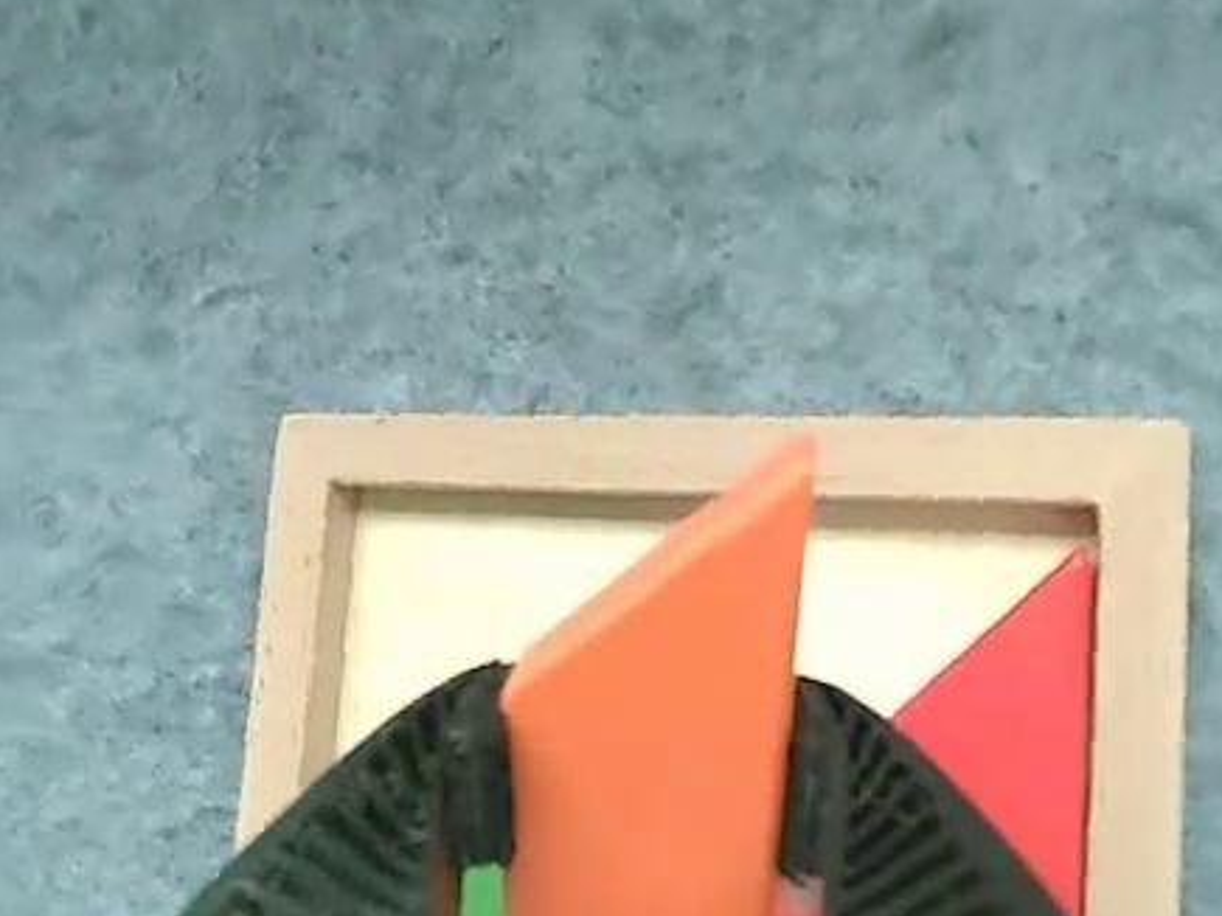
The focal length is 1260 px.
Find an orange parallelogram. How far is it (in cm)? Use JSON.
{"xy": [655, 782], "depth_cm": 11.6}
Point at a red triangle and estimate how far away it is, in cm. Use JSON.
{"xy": [1012, 709], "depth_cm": 14.4}
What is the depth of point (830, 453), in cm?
15.5
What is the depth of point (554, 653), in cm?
11.2
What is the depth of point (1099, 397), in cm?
15.5
